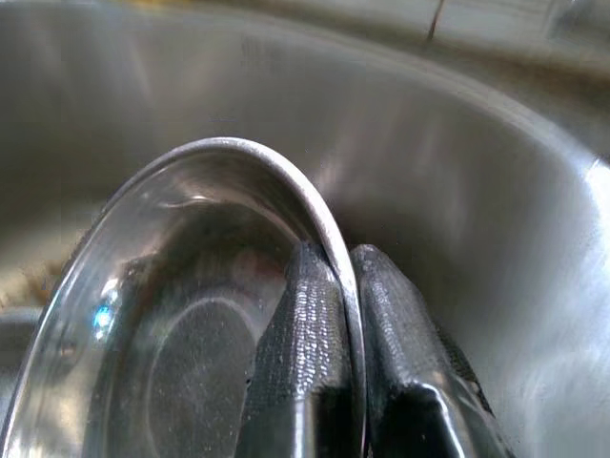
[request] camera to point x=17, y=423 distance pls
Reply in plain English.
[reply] From the lens, point x=17, y=423 is about 16 centimetres away.
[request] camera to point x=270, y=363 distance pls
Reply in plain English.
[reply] From the lens, point x=270, y=363 is about 6 centimetres away.
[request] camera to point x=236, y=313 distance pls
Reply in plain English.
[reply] From the lens, point x=236, y=313 is about 15 centimetres away.
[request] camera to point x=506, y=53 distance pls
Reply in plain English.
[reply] From the lens, point x=506, y=53 is about 30 centimetres away.
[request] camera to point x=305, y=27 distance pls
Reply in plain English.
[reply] From the lens, point x=305, y=27 is about 29 centimetres away.
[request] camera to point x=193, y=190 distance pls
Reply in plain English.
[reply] From the lens, point x=193, y=190 is about 16 centimetres away.
